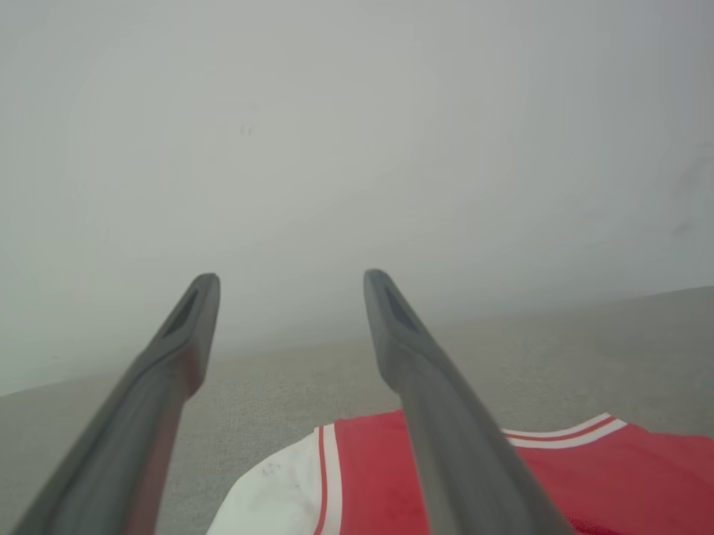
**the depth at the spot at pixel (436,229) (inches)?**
23.7 inches from the camera.

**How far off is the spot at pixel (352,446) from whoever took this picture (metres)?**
Looks like 0.296 metres.

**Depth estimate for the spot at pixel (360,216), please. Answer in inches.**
Roughly 22.3 inches.

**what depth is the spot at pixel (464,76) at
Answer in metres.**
Roughly 0.524 metres.

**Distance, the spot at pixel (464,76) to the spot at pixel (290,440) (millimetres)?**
Close to 513 millimetres.

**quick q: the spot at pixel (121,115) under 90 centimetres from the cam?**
yes

